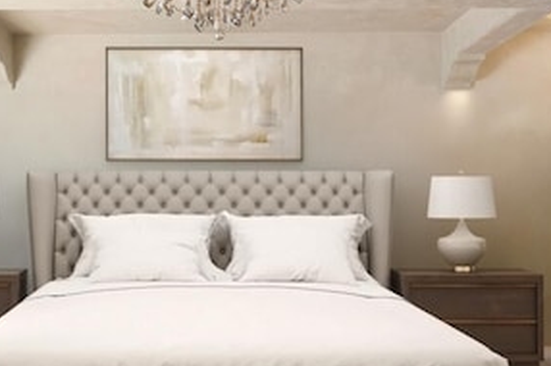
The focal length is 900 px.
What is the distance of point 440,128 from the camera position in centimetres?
677

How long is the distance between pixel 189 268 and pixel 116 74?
1.87 m

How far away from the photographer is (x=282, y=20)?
617 cm

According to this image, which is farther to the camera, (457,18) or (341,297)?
(457,18)

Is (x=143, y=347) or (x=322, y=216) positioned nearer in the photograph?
(x=143, y=347)

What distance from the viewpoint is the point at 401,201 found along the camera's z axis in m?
6.73

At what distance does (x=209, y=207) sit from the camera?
20.7 ft

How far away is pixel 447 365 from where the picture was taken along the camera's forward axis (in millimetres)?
3430

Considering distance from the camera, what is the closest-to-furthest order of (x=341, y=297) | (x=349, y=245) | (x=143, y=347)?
1. (x=143, y=347)
2. (x=341, y=297)
3. (x=349, y=245)

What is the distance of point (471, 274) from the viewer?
19.5ft

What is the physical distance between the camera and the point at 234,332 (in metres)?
3.61

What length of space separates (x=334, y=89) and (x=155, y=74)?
1.32 metres

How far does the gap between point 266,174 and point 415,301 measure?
1.38 meters

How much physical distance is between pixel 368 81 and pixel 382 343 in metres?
3.47

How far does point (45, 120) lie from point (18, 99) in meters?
0.25

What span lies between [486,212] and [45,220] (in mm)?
2990

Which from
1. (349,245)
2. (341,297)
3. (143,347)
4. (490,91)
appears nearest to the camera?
(143,347)

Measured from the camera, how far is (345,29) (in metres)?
6.59

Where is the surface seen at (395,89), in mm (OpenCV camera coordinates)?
(880, -685, 6707)

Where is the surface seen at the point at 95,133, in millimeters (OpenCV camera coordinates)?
(-1328, -361, 6567)

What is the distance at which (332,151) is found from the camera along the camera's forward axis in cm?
666

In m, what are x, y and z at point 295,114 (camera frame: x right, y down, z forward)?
(0.14, -0.50, 6.61)
